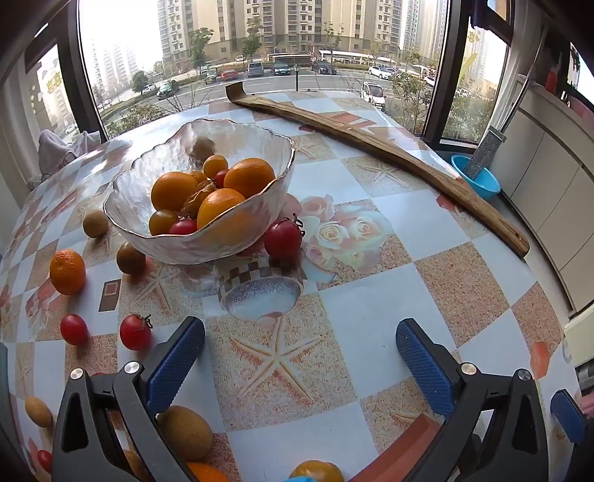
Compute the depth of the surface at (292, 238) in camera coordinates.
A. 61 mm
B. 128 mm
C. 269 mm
B
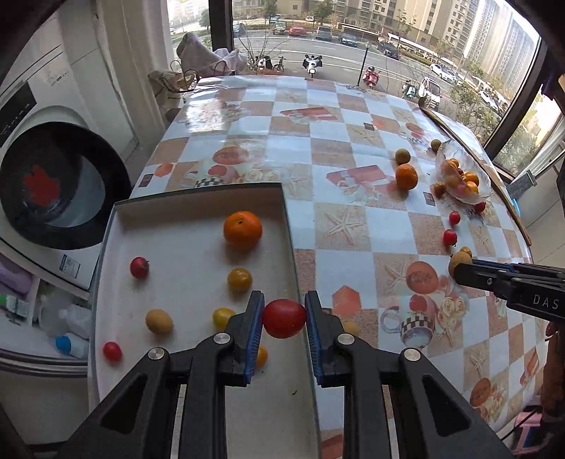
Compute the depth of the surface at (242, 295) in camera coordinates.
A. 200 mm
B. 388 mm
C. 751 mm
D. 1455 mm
A
